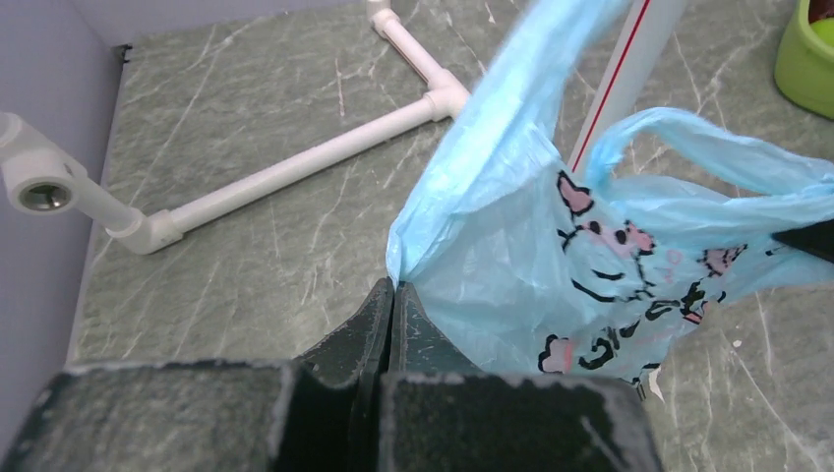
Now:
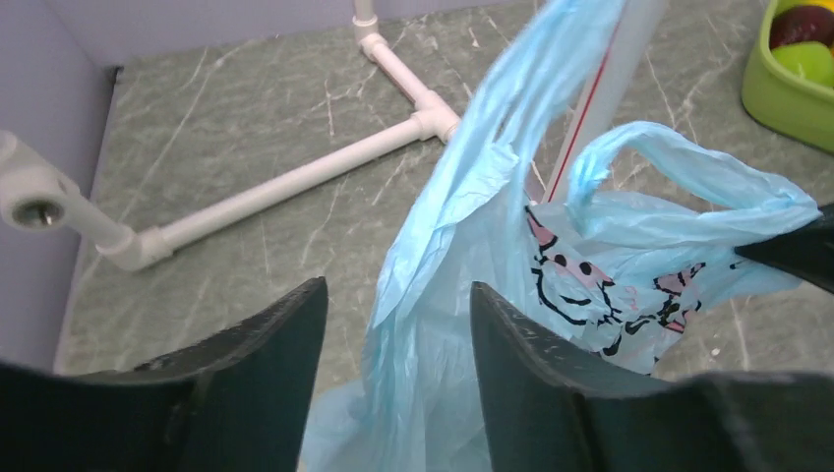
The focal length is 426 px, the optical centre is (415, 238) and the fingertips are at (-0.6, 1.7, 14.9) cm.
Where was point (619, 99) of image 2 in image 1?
[646, 75]
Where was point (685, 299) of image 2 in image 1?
[710, 288]
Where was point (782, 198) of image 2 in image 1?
[826, 183]
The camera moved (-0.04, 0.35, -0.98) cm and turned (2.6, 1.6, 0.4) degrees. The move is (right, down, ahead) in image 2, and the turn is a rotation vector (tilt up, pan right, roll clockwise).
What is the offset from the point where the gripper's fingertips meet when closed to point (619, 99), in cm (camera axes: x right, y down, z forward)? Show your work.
Same point in image 1: (646, 75)
Lens distortion: small
Corrected for the turn = (646, 75) rotated by (-2.6, -1.6, -0.4) degrees = (626, 97)
Shift in x = 626 - 619 = 7 px, too small to triangulate
Estimated depth ~ 27.2 cm
Right of the camera = (x - centre x) * depth / focal length = (619 - 415) * 27.2 / 426 = 13.0 cm
Down from the camera = (y - centre y) * depth / focal length = (99 - 238) * 27.2 / 426 = -8.9 cm
From the fingertips = (right, down, depth) - fingertips = (13.0, -8.9, 27.2) - (-0.6, 1.7, 14.9) = (13.6, -10.6, 12.3) cm
Between the fingers? no
